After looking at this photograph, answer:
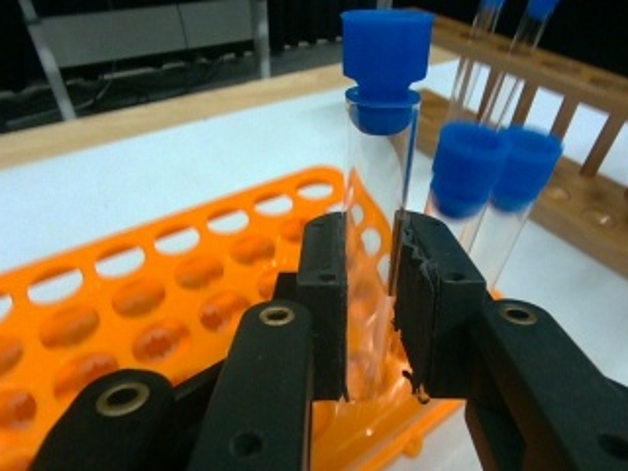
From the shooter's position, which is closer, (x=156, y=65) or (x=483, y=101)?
(x=483, y=101)

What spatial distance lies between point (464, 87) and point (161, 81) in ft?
6.19

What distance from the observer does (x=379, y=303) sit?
0.09 metres

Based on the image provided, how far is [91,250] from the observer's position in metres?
0.17

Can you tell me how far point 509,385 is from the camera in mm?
60

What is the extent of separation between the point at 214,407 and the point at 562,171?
300 millimetres

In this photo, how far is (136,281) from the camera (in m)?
0.16

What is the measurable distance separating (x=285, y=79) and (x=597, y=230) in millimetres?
355

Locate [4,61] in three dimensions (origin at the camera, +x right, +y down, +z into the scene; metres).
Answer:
(-1.185, -0.668, 1.677)

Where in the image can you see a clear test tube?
(377, 165)

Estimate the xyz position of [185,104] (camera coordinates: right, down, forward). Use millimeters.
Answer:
(-126, -128, 424)

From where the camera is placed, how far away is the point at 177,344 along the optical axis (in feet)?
0.46

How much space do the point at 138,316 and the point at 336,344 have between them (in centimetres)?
9.0

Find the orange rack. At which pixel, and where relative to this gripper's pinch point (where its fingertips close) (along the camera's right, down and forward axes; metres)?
[114,303], offset (-0.083, 0.016, 0.037)

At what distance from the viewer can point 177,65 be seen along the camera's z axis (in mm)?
2062

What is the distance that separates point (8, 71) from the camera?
1.70m

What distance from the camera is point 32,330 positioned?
140 millimetres

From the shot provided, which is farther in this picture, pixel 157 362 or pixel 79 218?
pixel 79 218
